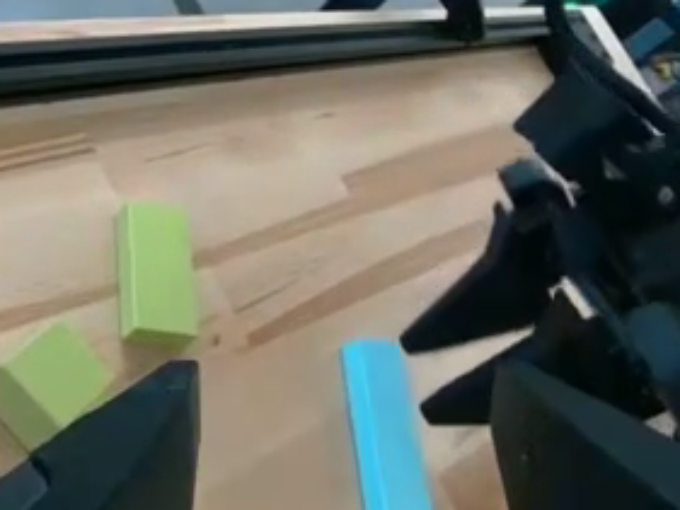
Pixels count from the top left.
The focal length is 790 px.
The yellow-green bar at pixel <156, 279> has a width of 0.031m.
In the comparison between the yellow-green cube at pixel <44, 387> and the light blue bar at pixel <393, 479>, the closer to the camera is the yellow-green cube.
